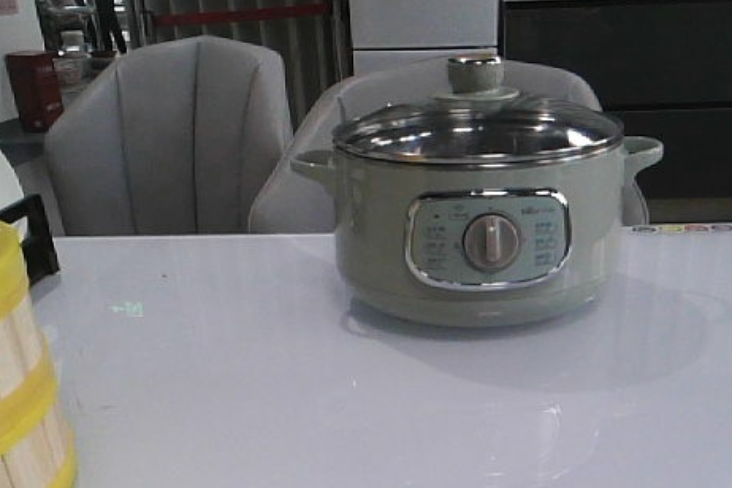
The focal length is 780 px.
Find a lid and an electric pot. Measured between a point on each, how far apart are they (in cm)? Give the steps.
Lid: pixel (537, 133), depth ≈ 59.3 cm
Electric pot: pixel (477, 194), depth ≈ 54.8 cm
Difference across the image ≈ 7.3 cm
Depth difference = 59.3 - 54.8 = 4.5 cm
Total distance = √(difference across the image² + depth difference²) = √(7.3² + 4.5²) = 8.6 cm
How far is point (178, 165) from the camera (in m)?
1.530
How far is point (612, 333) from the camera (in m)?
0.619
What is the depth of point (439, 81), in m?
1.017
